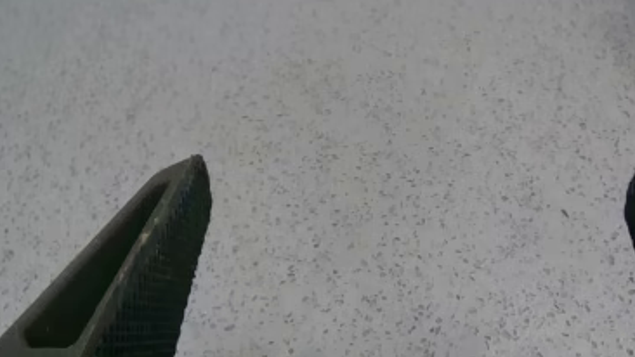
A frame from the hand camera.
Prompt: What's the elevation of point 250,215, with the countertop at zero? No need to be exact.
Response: It's 0 centimetres up.

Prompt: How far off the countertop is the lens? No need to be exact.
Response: The camera is at 26 centimetres.

